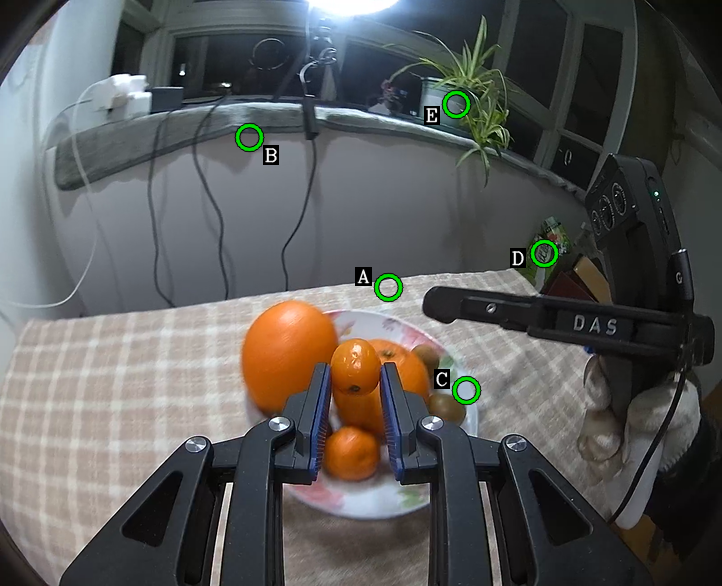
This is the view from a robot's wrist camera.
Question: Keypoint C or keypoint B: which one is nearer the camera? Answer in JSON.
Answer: {"estimate": "keypoint C"}

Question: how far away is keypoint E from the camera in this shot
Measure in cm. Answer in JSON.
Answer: {"estimate_cm": 43.1}

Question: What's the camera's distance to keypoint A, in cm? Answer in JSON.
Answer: {"estimate_cm": 35.4}

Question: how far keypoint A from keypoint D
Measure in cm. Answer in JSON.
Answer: {"estimate_cm": 67.0}

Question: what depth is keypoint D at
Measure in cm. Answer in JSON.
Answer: {"estimate_cm": 71.3}

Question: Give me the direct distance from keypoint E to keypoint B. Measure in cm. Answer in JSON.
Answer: {"estimate_cm": 40.6}

